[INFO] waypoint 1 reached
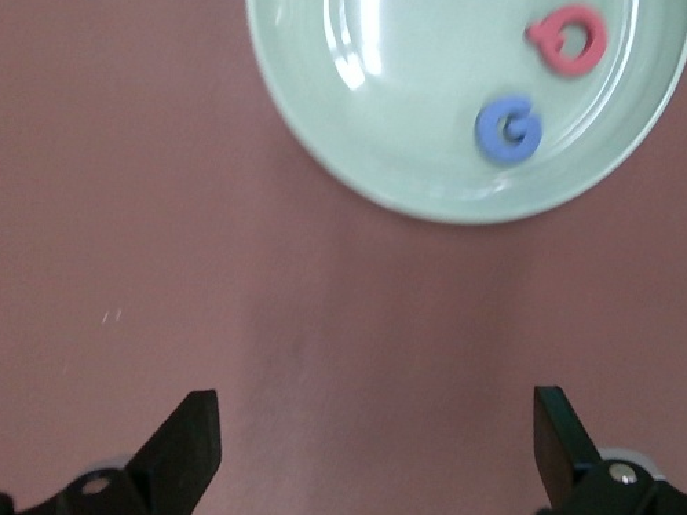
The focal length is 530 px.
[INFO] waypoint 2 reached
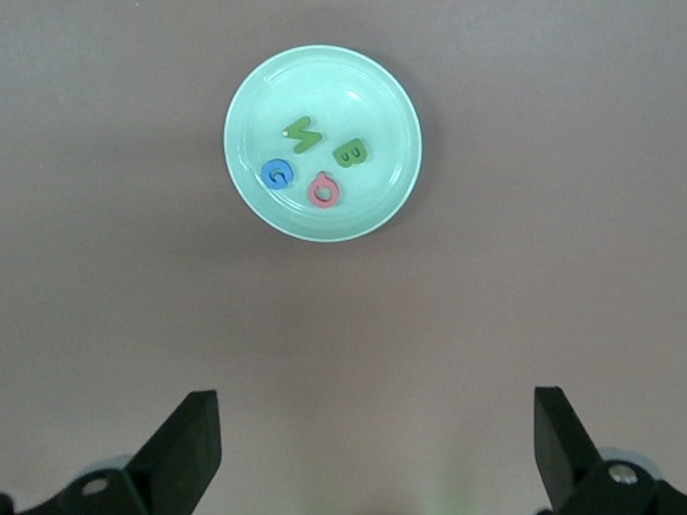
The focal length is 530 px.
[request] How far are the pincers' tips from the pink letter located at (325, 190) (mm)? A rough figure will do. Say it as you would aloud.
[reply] four hundred sixteen millimetres
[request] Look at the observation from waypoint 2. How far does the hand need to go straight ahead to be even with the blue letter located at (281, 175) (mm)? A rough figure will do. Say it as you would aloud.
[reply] four hundred two millimetres
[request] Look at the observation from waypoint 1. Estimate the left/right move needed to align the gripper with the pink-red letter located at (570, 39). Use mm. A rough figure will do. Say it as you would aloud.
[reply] eighty-eight millimetres right
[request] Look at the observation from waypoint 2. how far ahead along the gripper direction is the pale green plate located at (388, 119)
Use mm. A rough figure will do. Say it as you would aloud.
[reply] three hundred ninety-nine millimetres
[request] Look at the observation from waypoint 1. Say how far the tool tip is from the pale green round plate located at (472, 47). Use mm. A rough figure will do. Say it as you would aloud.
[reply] one hundred sixty-eight millimetres
